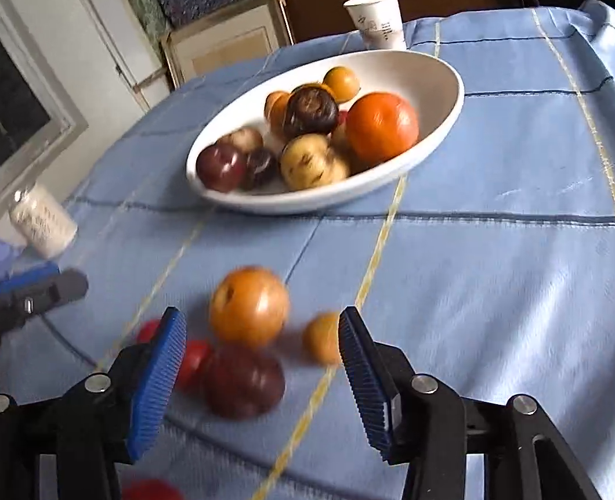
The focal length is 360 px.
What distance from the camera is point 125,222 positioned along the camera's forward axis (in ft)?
1.17

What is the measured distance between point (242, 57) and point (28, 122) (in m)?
0.94

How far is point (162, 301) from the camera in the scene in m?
0.25

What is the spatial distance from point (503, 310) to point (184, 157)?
38.5cm

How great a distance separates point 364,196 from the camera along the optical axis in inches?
9.84

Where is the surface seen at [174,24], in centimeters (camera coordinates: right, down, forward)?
(-62.8, -110.9, 141.8)

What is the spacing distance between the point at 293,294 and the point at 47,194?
0.34 m

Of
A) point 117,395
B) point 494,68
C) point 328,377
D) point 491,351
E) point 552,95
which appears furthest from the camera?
point 494,68

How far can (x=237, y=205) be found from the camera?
9.49 inches

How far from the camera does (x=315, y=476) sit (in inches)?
5.36

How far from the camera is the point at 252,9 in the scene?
1.14 m

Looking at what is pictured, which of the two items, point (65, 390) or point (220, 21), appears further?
point (220, 21)

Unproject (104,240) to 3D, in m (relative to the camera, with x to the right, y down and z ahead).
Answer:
(-0.221, -0.008, 0.348)

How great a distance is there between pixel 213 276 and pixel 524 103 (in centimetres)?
30.0

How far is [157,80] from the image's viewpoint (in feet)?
4.79

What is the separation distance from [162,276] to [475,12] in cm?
55.6

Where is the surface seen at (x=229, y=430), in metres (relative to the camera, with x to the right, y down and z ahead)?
(-0.037, 0.093, 0.164)

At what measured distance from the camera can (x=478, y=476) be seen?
11.2 cm

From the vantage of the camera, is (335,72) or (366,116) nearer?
(366,116)

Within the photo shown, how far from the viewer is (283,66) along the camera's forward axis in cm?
53.5

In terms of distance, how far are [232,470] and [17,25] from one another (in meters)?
1.64

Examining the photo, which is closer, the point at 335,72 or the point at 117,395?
the point at 117,395

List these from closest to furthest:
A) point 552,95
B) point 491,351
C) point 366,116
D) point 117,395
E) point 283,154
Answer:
point 117,395
point 491,351
point 366,116
point 283,154
point 552,95
